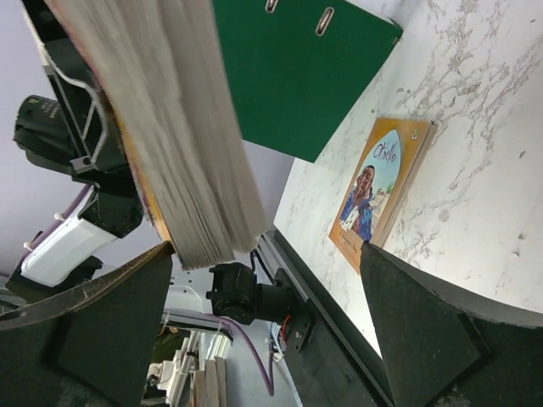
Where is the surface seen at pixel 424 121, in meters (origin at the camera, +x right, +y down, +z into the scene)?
(0.176, -0.094, 0.375)

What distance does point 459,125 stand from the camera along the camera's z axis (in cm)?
34.1

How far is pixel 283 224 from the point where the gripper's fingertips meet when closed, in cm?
60.8

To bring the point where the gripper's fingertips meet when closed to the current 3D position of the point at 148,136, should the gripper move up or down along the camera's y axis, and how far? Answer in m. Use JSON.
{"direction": "up", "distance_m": 0.044}

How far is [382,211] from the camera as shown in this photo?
1.337ft

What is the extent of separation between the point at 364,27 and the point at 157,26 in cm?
46.8

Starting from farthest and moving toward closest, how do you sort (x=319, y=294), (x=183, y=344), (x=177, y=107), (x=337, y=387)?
1. (x=183, y=344)
2. (x=319, y=294)
3. (x=337, y=387)
4. (x=177, y=107)

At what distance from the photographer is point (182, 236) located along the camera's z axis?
0.420 ft

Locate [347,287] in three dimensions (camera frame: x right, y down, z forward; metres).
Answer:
(0.107, 0.115, 0.456)

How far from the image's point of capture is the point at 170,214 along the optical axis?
4.88 inches

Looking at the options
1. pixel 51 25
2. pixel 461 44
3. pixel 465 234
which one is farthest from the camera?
pixel 461 44

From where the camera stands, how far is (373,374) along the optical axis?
14.55 inches

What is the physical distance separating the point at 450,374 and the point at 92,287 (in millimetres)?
96

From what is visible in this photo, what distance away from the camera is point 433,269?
32.5 centimetres

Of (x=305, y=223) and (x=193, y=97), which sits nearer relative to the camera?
(x=193, y=97)

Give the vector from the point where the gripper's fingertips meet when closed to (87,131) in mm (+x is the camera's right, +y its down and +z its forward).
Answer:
(-126, -71, 82)

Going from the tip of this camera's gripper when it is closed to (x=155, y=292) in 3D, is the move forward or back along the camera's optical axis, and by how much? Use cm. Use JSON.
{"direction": "back", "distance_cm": 2.2}

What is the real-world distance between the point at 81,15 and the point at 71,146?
257mm

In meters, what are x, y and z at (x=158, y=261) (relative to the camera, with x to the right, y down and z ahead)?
(-0.044, 0.023, 0.130)

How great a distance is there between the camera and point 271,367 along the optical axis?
0.600m

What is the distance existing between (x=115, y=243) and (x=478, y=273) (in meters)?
0.778

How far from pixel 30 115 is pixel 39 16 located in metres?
0.097

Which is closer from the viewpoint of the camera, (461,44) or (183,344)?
(461,44)

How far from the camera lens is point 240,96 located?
22.40 inches

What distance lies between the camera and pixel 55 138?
0.313 metres

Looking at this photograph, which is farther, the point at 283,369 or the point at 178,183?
the point at 283,369

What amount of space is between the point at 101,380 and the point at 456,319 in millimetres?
89
